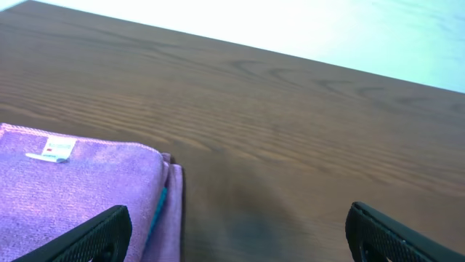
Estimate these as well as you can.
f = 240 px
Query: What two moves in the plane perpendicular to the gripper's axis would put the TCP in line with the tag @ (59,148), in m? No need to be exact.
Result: 0.15 meters left; 0.03 meters down
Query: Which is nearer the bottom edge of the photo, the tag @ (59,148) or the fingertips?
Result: the fingertips
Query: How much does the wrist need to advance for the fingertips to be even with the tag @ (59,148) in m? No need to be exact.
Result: 0.11 meters
